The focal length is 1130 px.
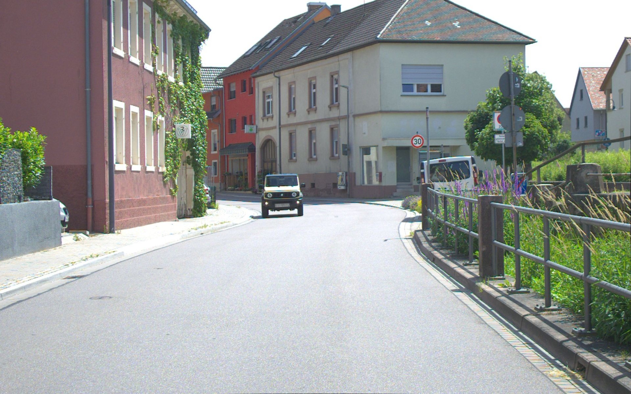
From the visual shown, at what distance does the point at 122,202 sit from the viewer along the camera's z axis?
95.0ft

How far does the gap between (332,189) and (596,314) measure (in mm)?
60781

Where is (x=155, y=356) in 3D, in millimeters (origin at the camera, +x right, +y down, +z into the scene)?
(-1326, 1368, 9483)

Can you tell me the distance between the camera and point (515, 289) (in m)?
13.8

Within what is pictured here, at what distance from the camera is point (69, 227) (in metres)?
23.9

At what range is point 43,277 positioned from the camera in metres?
16.1

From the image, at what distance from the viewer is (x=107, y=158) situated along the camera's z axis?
29.1m

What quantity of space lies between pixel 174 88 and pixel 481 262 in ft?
72.1

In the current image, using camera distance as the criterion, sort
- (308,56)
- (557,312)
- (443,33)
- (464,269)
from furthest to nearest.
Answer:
(308,56)
(443,33)
(464,269)
(557,312)

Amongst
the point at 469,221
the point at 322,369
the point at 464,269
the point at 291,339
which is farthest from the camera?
the point at 469,221

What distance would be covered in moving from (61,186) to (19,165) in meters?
3.15

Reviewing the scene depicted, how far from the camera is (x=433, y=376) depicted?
8492 millimetres

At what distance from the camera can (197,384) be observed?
8.18m

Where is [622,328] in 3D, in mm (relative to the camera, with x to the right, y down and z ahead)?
(2473, 1075, 8993)

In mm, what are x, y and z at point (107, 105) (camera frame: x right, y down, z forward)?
(-5311, -2234, 29060)

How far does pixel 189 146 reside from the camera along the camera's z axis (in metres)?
39.3

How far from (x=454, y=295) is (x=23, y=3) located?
18.3 metres

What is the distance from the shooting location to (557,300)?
1137 centimetres

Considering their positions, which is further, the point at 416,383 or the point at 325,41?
the point at 325,41

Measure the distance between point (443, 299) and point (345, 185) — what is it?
2158 inches

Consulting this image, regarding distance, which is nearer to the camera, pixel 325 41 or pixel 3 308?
pixel 3 308

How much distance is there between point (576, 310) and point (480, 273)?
14.9 feet

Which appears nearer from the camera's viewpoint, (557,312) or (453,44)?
(557,312)
